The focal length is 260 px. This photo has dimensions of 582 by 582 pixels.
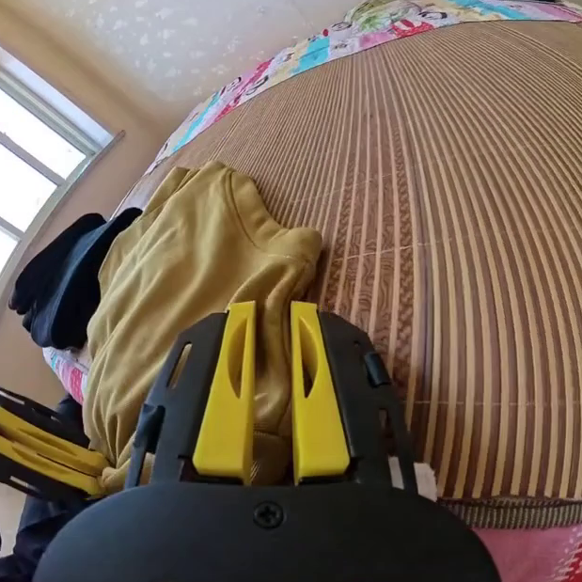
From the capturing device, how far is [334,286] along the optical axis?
0.194 m

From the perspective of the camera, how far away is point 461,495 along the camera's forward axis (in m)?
0.082

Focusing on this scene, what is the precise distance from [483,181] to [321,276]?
0.504 feet

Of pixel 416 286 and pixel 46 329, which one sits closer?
pixel 416 286

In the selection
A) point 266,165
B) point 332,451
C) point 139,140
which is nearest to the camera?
point 332,451

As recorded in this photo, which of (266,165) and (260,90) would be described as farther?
(260,90)

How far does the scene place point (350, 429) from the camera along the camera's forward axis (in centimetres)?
6.6

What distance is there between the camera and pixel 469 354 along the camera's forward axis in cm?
11.9

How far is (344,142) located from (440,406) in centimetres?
30.8

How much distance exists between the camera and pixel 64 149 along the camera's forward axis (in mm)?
1367

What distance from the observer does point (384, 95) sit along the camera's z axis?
32.9cm

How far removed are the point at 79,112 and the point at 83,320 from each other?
1.878 metres

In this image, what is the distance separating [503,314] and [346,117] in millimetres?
358

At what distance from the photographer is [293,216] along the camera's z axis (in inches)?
10.59

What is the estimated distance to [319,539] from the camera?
0.037 meters

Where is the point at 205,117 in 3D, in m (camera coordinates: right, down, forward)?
(-0.385, -0.824, 1.068)

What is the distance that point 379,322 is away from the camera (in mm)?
160

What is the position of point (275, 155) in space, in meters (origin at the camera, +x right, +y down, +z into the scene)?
(-0.021, -0.211, 0.386)

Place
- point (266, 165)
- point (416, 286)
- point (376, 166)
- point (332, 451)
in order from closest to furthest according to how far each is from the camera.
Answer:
point (332, 451) → point (416, 286) → point (376, 166) → point (266, 165)

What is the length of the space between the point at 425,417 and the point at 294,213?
222 mm

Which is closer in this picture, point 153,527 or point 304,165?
point 153,527

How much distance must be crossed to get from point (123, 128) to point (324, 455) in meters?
2.270

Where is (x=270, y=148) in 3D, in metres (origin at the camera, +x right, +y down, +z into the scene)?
(-0.031, -0.241, 0.413)
